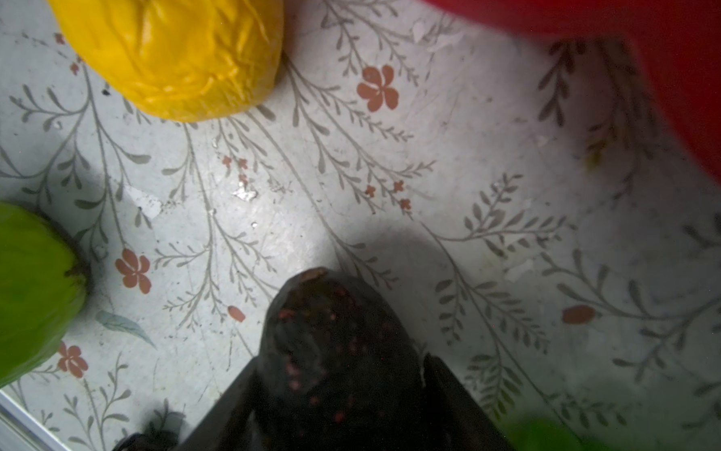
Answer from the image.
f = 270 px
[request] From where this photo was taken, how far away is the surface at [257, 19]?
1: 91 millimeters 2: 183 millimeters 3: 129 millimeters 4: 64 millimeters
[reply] 4
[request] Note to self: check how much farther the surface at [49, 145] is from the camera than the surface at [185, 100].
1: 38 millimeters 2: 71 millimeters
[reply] 1
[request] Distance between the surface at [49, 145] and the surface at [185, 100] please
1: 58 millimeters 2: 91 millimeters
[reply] 2
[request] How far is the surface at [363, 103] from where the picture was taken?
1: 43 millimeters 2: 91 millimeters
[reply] 2
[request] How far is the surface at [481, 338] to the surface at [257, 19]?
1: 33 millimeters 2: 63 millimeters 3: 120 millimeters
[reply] 3
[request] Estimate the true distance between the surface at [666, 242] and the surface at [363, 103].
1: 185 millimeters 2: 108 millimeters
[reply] 2
